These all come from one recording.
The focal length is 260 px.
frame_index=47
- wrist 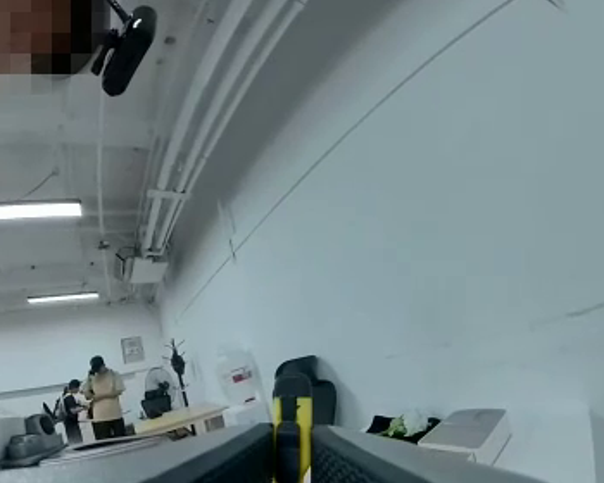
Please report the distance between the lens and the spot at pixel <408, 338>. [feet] 3.3
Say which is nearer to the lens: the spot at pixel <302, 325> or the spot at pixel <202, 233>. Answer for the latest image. spot at pixel <302, 325>
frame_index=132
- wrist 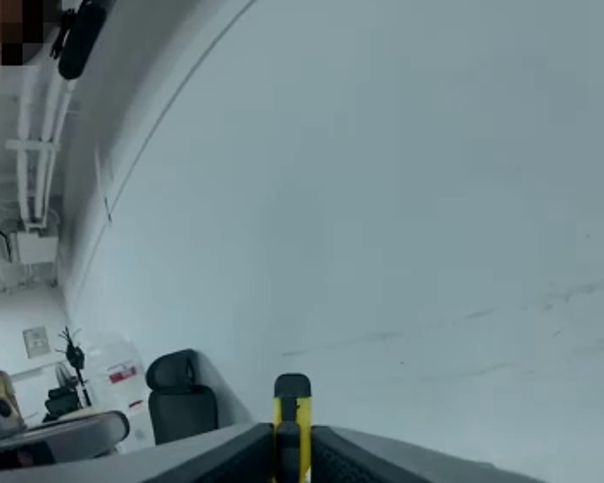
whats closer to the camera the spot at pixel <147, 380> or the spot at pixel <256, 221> spot at pixel <256, 221>
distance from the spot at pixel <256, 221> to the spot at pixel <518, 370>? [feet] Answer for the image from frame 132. 2.3
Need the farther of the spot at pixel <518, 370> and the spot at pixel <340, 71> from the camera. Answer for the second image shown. spot at pixel <340, 71>
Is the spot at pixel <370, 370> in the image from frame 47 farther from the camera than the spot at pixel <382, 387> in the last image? yes
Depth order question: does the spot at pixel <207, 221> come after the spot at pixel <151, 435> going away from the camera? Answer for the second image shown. no
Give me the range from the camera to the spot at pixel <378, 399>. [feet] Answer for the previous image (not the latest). 3.5
